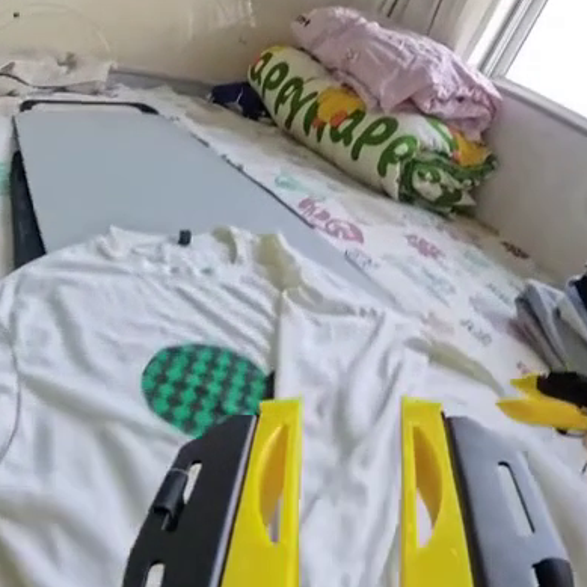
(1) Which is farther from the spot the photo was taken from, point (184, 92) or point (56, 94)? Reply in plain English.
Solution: Seen from the camera, of point (184, 92) and point (56, 94) the further one is point (184, 92).
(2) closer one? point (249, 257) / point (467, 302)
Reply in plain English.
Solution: Between point (249, 257) and point (467, 302), the one that comes first in depth is point (249, 257).
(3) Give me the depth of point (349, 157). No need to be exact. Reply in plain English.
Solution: The estimated depth of point (349, 157) from the camera is 5 feet.
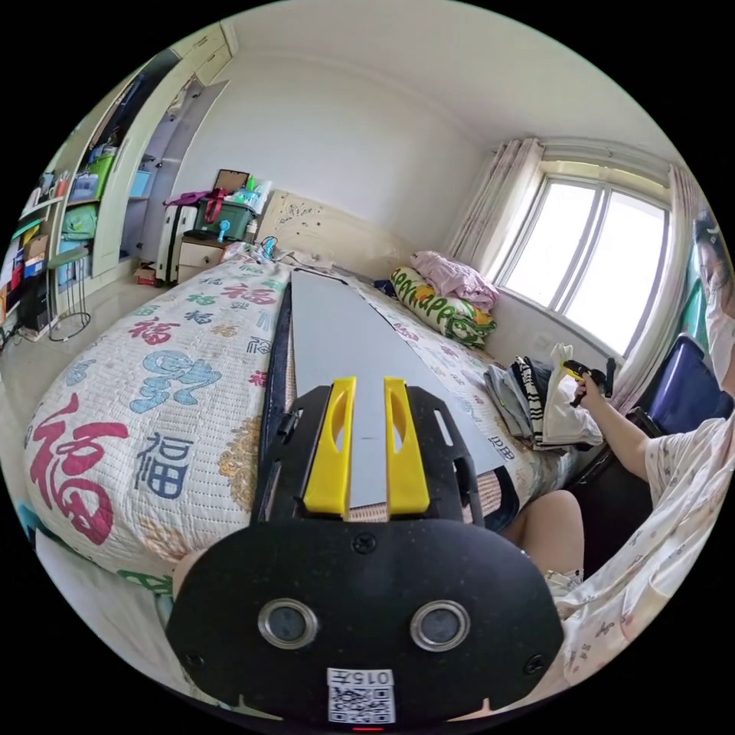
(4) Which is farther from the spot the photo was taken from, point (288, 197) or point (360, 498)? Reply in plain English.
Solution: Seen from the camera, of point (288, 197) and point (360, 498) the further one is point (288, 197).
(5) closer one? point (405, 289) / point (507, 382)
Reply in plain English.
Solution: Between point (405, 289) and point (507, 382), the one that comes first in depth is point (507, 382).
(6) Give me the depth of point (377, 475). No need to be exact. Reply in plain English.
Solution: The estimated depth of point (377, 475) from the camera is 1 foot.
